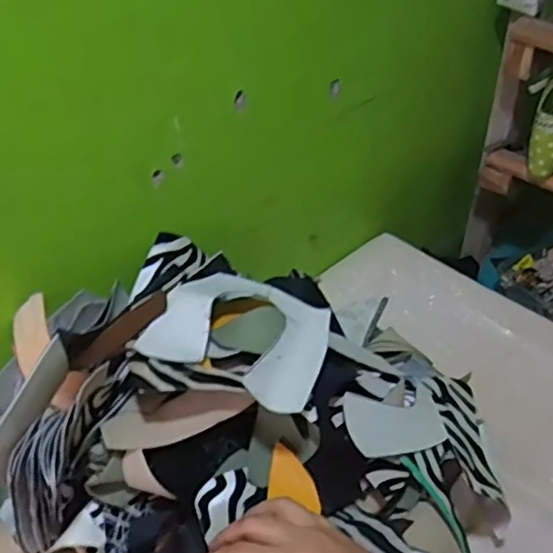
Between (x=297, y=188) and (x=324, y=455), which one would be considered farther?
(x=297, y=188)

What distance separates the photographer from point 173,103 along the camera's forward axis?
0.603 meters

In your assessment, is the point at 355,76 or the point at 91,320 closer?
the point at 91,320

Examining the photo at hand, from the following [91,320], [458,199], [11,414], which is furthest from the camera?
[458,199]

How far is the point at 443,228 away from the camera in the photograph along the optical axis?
1150 mm

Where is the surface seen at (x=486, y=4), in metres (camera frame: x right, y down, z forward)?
(0.294, -0.380, 0.896)

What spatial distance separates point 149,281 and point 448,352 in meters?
0.407

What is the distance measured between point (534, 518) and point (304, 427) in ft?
0.908

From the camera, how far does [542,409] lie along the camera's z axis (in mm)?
745

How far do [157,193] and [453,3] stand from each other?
514 mm

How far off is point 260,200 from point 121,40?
254 mm

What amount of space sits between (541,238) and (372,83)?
0.621 m

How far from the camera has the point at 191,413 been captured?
1.714 ft

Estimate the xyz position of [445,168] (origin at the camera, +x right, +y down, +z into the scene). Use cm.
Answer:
(27.9, -17.9, 106.1)

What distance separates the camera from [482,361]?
804 millimetres

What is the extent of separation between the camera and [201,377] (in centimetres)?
49.1

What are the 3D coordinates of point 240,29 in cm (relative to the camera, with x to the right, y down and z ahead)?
(-3.3, -23.1, 61.4)

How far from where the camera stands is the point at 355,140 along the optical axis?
84.3 cm

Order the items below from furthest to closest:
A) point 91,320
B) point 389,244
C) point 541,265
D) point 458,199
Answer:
point 458,199, point 541,265, point 389,244, point 91,320

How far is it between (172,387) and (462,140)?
74.2 centimetres

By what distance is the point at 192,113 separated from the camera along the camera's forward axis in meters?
0.622

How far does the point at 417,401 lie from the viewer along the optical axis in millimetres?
583

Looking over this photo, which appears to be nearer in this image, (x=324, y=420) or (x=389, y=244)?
(x=324, y=420)
